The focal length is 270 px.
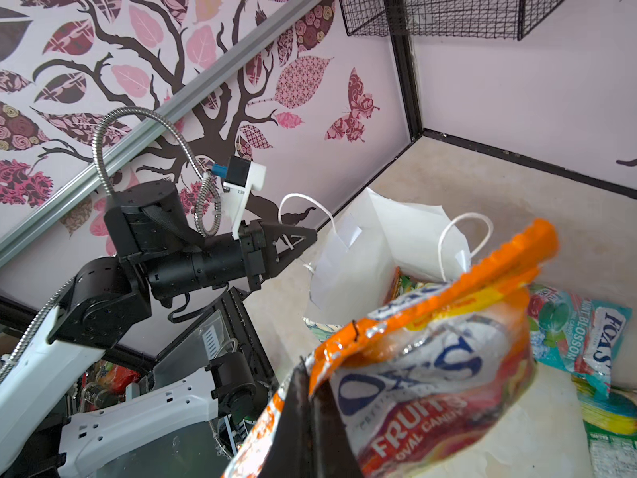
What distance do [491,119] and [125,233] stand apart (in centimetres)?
77.3

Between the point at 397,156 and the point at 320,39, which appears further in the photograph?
the point at 397,156

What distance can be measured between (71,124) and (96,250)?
243 mm

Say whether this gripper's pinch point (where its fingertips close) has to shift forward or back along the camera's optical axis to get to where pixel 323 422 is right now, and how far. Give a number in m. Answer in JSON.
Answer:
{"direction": "back", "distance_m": 0.027}

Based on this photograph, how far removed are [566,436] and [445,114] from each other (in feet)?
2.226

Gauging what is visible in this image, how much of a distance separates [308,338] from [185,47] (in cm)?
59.3

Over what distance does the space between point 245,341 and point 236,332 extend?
1.73 inches

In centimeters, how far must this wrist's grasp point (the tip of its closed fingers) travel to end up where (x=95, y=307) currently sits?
27.3

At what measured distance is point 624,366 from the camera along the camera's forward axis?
15.30 inches

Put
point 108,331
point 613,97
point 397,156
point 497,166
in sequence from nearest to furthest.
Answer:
point 108,331 → point 613,97 → point 497,166 → point 397,156

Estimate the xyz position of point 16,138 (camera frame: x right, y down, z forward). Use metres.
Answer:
(-0.496, -0.154, 0.412)

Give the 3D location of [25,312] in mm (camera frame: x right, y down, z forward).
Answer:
(-591, 139, 522)

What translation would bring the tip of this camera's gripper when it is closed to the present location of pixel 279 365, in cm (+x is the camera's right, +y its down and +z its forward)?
(-8.2, 21.0, 49.5)

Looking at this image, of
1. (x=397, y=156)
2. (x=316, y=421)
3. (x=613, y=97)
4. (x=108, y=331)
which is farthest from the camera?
(x=397, y=156)

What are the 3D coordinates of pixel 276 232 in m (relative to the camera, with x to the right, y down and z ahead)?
(-0.054, -0.009, 0.339)

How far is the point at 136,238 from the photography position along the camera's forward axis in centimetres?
26.6

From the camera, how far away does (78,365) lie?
0.286 meters

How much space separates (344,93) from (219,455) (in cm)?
80.7

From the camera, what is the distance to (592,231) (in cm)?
49.1

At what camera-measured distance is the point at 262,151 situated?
0.646 m

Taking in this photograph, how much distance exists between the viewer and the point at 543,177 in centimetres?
58.2

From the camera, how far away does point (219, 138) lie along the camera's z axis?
22.78 inches

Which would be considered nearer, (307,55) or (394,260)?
(394,260)

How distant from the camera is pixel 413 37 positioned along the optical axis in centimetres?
67.6

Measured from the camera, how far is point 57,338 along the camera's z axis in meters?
0.262

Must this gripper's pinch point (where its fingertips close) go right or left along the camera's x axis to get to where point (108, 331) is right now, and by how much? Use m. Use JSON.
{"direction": "left", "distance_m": 0.219}

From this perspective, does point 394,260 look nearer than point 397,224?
No
